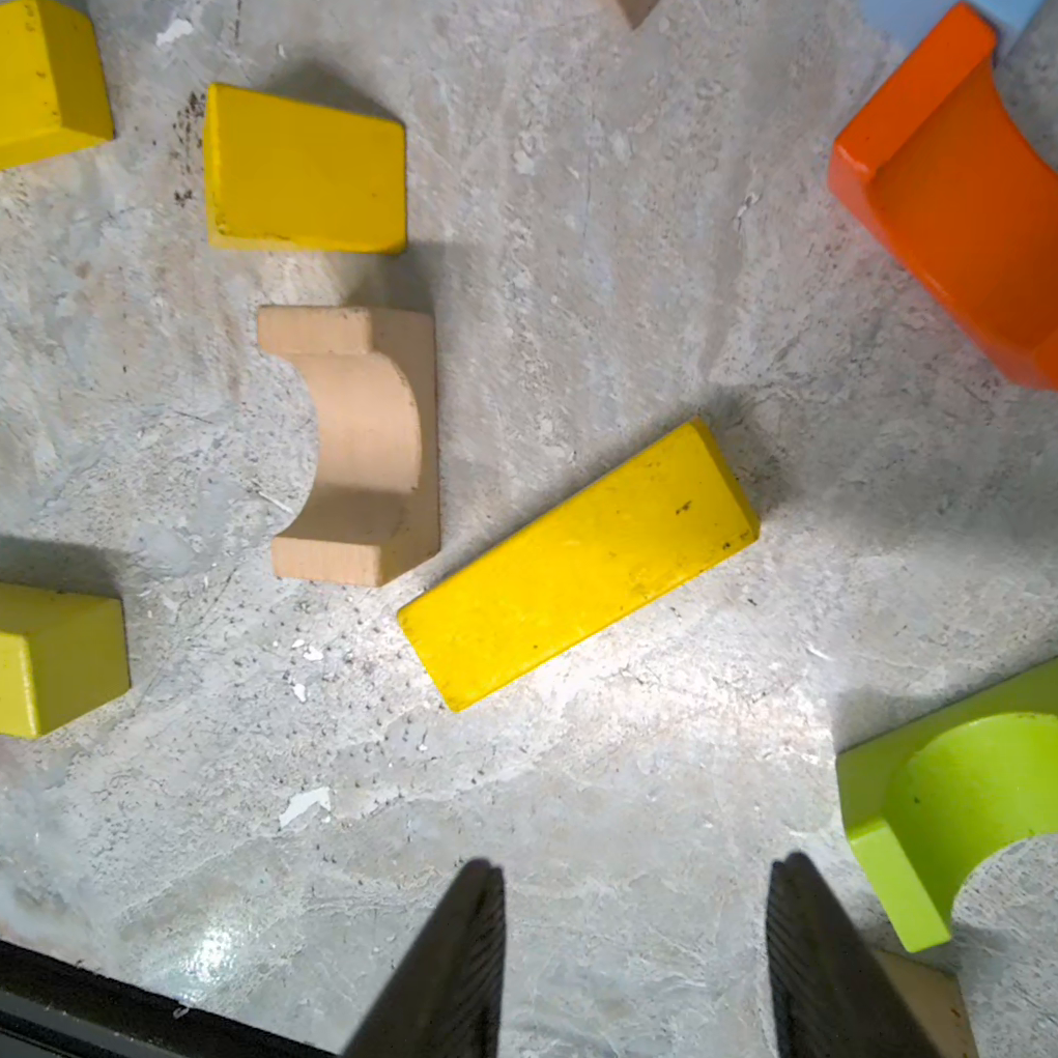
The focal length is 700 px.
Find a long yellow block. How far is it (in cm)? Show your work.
Pixel: (667, 517)
Edges: (422, 660), (732, 475)
Span in pixels = sqrt((732 - 422)^2 + (660 - 475)^2) = 361 px
Physical span ≈ 8.9 cm
Distance from the camera = focal length * physical span / span in pixels = 700 * 8.9 / 361 = 17.3 cm
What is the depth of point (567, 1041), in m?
0.209
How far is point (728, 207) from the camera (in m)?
0.160
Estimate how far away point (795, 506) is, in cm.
16.8
